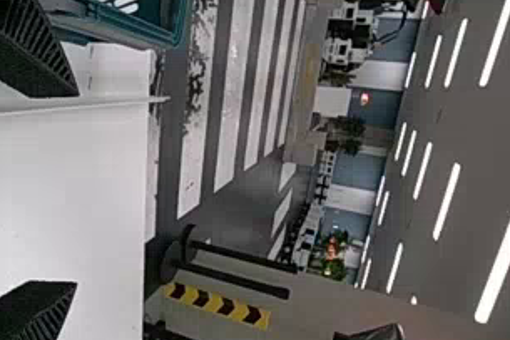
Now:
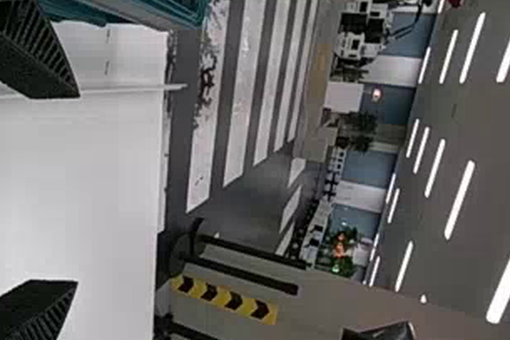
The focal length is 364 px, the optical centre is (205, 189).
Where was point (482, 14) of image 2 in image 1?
[464, 20]
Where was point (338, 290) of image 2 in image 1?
[329, 293]
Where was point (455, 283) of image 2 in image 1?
[444, 284]
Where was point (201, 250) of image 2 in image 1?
[192, 256]
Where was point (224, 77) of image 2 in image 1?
[213, 84]
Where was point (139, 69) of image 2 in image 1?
[124, 82]
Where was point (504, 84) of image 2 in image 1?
[486, 88]
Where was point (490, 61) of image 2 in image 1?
[473, 65]
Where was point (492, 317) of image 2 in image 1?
[480, 317]
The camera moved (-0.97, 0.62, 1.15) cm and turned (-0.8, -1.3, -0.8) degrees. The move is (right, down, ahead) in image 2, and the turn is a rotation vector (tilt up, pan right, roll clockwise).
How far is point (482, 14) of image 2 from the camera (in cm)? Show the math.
In image 1: (464, 20)
Lens distortion: small
With the camera's turn undone = (464, 20) rotated by (0.8, 1.3, 0.8) degrees = (481, 15)
Parallax in x = 481 - 482 = -1 px, too small to triangulate
Depth ≈ 673.7 cm
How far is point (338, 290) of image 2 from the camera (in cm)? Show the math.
In image 1: (329, 293)
Lens distortion: small
With the camera's turn undone = (329, 293) rotated by (0.8, 1.3, 0.8) degrees = (336, 290)
Parallax in x = 336 - 338 = -2 px, too small to triangulate
Depth ≈ 277.7 cm
